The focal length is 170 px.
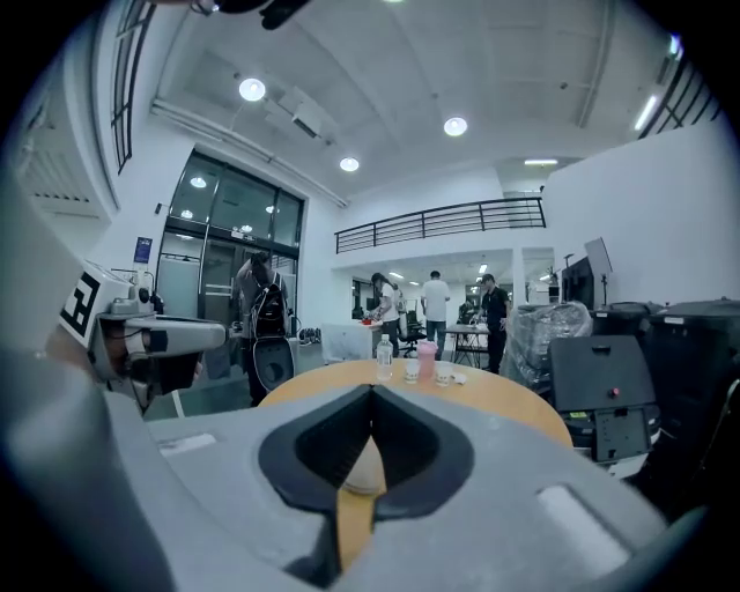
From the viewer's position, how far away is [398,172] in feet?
15.315

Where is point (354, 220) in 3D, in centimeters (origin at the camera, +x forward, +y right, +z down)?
(552.0, -57.2, -252.7)

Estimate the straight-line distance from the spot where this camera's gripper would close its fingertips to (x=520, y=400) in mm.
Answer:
722

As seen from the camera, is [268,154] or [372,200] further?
[372,200]

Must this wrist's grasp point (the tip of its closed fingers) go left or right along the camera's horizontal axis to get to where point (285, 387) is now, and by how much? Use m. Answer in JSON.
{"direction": "left", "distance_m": 0.326}

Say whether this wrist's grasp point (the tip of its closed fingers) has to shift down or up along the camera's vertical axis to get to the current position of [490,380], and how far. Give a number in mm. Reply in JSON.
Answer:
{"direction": "down", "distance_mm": 324}

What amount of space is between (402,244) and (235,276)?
13.957 ft

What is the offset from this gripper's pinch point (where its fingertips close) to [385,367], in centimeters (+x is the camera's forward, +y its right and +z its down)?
(59.8, 6.6, 24.5)

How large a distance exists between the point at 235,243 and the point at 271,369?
3599 millimetres

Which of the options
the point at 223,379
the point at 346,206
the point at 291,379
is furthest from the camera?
the point at 346,206

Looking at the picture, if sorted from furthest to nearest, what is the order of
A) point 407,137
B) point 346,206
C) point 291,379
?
1. point 346,206
2. point 407,137
3. point 291,379

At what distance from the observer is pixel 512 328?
1.163m

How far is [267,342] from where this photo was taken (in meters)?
1.277

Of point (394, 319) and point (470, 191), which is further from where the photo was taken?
point (470, 191)

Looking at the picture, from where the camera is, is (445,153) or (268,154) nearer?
(268,154)

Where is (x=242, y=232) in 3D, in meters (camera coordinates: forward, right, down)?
(3.406, -3.013, -1.478)

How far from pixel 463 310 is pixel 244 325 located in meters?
7.072

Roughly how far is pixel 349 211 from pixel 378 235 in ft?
5.275

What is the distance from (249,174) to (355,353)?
504.0 centimetres

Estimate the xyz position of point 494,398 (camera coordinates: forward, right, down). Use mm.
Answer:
(508, 447, 372)

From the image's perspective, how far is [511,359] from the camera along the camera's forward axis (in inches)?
44.13

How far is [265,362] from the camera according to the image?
123.2cm

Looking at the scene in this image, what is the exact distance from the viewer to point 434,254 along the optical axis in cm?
421.1

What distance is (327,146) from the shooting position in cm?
396.4

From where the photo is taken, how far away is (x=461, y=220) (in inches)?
157.17

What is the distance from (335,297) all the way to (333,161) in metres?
4.354

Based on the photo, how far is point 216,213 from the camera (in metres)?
2.981
